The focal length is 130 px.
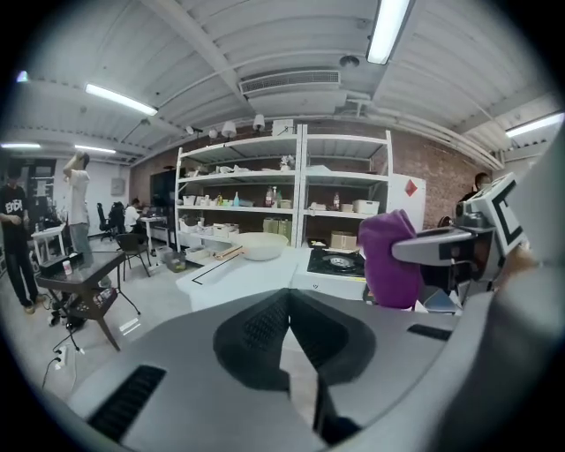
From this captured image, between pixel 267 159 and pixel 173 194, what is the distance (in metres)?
1.92

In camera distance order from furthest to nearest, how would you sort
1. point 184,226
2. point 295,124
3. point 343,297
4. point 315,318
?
point 295,124
point 184,226
point 343,297
point 315,318

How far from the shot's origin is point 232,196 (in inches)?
90.34

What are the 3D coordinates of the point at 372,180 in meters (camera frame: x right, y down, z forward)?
(0.968, -0.499, 1.287)

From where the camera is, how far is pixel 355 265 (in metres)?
0.41

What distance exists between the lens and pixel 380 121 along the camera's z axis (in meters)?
1.49

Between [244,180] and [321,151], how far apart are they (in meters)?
1.21

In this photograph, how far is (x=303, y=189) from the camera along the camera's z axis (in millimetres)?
1403

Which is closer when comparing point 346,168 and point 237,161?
point 346,168

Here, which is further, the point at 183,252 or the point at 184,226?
the point at 183,252

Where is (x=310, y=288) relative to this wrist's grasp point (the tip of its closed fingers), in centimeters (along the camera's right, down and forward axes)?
(6.1, 12.1, 23.9)

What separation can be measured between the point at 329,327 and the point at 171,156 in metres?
4.20

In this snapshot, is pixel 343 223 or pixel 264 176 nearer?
pixel 264 176

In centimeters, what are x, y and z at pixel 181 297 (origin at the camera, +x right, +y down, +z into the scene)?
(-126.1, 87.1, 126.8)

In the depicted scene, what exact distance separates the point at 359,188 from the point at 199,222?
8.217ft

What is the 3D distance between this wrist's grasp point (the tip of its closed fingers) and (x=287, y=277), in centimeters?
40.6

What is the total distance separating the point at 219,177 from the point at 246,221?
904 mm

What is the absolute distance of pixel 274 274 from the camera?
51.2 cm

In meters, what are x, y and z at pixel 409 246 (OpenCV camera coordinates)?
(0.149, 0.026, 0.126)

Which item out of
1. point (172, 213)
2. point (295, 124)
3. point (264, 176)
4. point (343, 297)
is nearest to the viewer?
point (343, 297)

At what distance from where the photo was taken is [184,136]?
2.29 metres

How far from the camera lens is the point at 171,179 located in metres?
2.04

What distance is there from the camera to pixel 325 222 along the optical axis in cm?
202.4

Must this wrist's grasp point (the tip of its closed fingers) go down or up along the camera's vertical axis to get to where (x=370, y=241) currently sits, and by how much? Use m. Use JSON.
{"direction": "up", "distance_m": 0.031}

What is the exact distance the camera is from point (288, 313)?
0.332 ft

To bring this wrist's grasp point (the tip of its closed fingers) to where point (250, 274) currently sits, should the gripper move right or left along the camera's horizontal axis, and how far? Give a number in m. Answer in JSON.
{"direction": "left", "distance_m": 0.144}

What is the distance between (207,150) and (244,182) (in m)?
0.77
